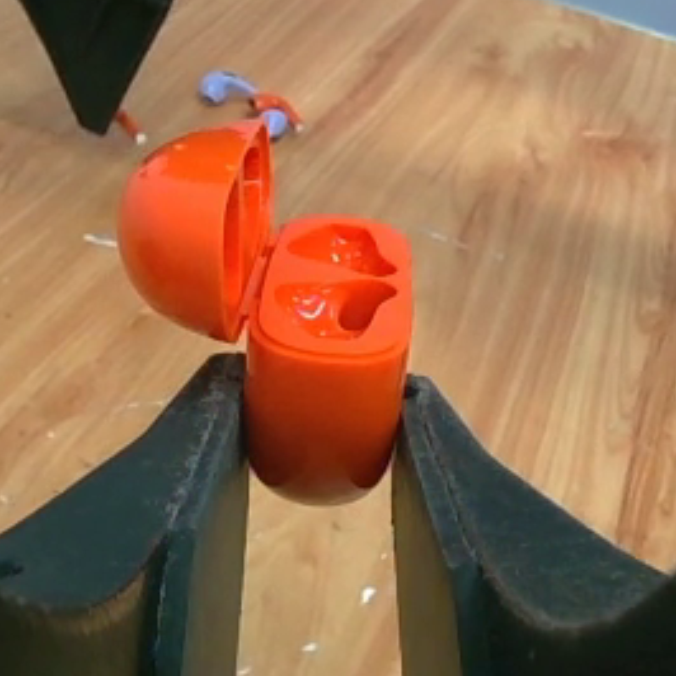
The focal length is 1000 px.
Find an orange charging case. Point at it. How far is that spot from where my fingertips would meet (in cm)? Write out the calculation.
Where the fingertips would meet: at (320, 386), depth ≈ 14.9 cm
Orange charging case: at (318, 290), depth ≈ 12.6 cm
Forward = object depth - fingertip depth = 12.6 - 14.9 = -2.3 cm
Right of the fingertips ≈ 0.0 cm
Down from the fingertips ≈ -1.5 cm
Total distance = √(forward² + right² + down²) = √((-2.3)² + 0.0² + (-1.5)²) = 2.7 cm
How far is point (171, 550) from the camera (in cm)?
8.2
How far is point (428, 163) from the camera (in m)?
0.503
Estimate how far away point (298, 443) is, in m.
0.120
